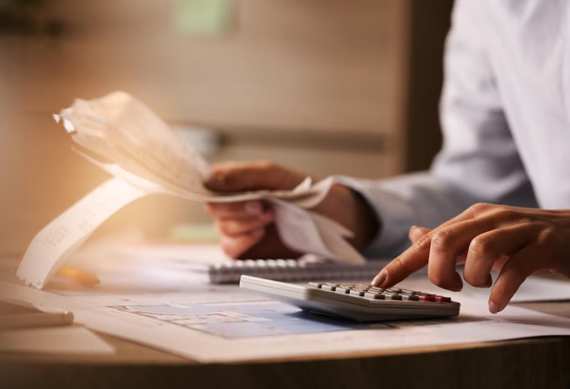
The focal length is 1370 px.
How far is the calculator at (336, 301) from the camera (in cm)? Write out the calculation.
Opposite edges: (240, 287), (460, 305)
Real span: about 15.2 cm
Apparent span = sqrt((460 - 240)^2 + (305 - 287)^2) = 221 px
Depth = focal length * real span / apparent span = 1370 * 15.2 / 221 = 94.2 cm
